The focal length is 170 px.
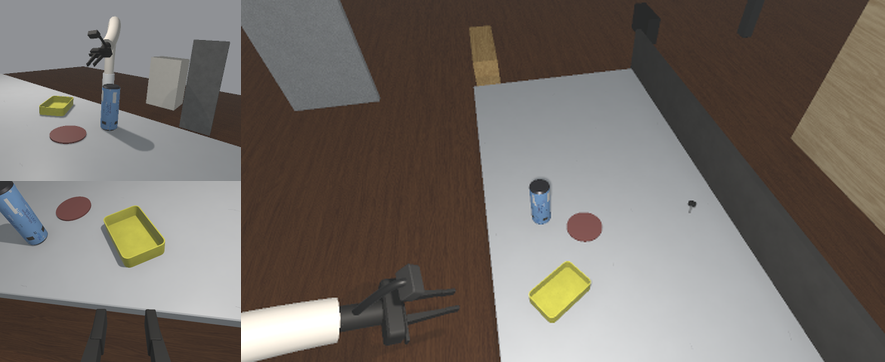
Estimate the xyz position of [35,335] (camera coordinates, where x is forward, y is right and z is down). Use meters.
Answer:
(1.046, -0.518, 0.388)

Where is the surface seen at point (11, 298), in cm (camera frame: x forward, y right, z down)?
(36.8, -23.4, 5.8)

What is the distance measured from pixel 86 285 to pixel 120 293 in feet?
0.228

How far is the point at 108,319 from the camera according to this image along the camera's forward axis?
3.365ft

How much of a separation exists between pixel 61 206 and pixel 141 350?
781 mm

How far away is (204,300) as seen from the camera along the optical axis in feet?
0.894

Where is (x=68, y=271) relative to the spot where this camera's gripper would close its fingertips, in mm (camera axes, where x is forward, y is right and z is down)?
(220, -111, -34)

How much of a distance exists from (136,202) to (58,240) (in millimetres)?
217

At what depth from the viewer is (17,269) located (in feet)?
1.239

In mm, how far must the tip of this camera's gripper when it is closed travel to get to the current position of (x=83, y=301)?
191

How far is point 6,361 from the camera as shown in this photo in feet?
3.240

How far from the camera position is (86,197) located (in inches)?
19.32

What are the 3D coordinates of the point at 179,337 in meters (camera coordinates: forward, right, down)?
(0.909, 0.309, 0.349)

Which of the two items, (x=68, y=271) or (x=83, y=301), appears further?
(x=68, y=271)

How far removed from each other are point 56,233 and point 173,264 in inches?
11.37

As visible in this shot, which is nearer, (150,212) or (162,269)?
(162,269)

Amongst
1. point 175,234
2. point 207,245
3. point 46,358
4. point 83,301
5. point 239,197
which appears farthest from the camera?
point 46,358

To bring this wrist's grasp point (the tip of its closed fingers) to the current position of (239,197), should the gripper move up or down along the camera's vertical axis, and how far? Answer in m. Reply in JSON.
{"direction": "up", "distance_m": 0.201}

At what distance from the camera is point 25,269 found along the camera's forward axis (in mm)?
373

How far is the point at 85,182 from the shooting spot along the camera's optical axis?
53.8 centimetres

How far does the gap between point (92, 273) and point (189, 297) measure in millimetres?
181

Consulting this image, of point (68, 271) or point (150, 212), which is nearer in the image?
point (68, 271)

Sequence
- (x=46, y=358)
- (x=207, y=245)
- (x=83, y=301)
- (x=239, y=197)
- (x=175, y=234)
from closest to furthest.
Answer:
(x=83, y=301), (x=207, y=245), (x=175, y=234), (x=239, y=197), (x=46, y=358)

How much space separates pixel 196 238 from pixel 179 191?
0.166 m

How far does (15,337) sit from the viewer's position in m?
1.059

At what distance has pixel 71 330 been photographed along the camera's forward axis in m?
1.028

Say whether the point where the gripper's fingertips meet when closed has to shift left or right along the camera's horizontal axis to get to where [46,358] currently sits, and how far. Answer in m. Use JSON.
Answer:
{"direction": "left", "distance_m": 0.418}
